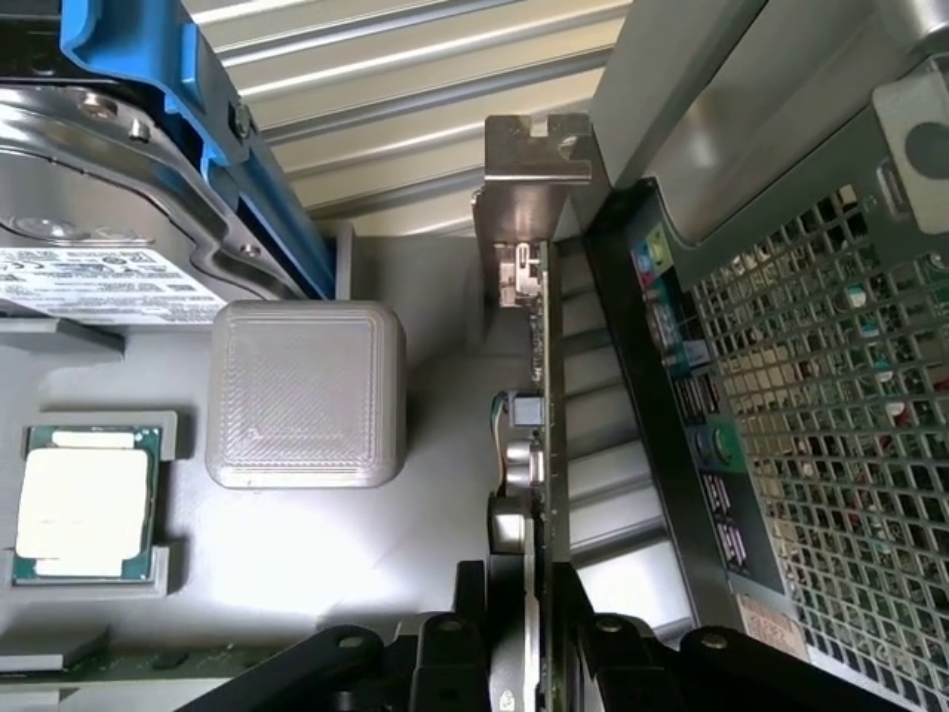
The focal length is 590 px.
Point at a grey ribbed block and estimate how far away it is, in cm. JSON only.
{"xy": [304, 392], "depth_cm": 8.0}
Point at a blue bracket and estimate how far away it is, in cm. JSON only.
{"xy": [221, 122], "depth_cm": 9.5}
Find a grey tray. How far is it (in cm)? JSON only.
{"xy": [387, 536], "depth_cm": 21.6}
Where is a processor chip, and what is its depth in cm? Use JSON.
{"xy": [83, 503], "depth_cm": 20.0}
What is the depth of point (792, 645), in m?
0.173
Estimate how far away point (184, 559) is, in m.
0.211
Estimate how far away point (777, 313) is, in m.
0.141
